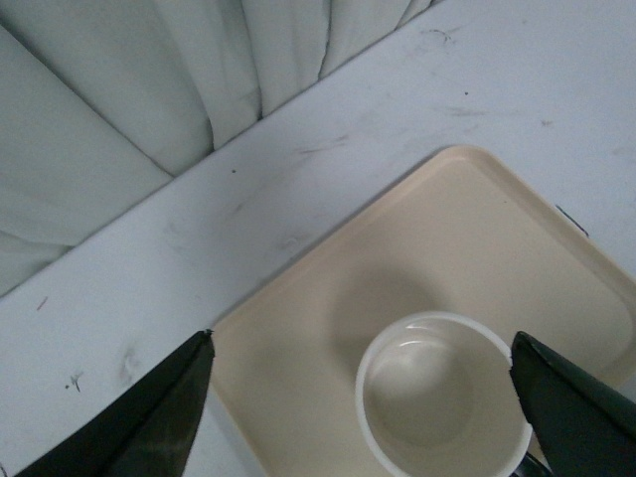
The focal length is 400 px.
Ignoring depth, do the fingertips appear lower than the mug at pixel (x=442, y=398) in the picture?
No.
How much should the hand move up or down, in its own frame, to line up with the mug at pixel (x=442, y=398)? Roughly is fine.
16 cm down.
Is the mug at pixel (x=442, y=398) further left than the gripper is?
No.
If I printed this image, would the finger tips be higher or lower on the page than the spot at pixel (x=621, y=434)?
Higher.
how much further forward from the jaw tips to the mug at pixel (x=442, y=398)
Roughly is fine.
11 cm.
